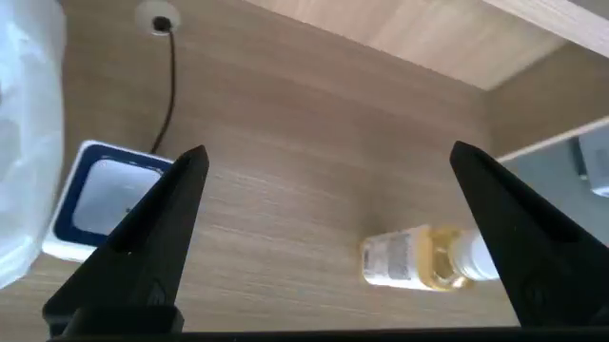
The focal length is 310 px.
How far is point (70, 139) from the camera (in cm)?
33.6
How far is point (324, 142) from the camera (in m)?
0.44
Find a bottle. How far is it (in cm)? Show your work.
Position in the image: (422, 257)
Edges: (430, 227), (430, 290)
Size in the image = 290 − 227 = 63 px
Physical size ≈ 5.3 cm
Distance from the camera = focal length × physical size / size in the image = 310 × 5.3 / 63 = 26.1 cm
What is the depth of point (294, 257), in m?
0.38
